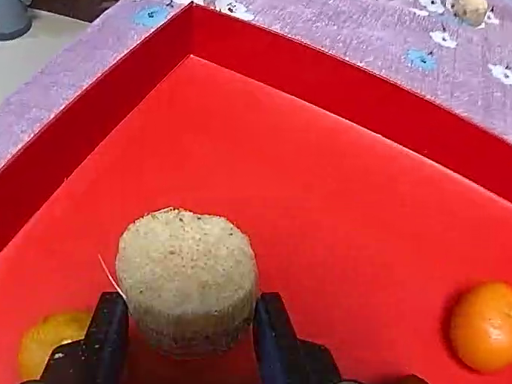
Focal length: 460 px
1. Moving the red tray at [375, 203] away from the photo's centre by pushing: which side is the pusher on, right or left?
left
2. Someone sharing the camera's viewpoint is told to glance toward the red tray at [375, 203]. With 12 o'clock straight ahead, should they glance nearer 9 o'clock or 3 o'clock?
3 o'clock
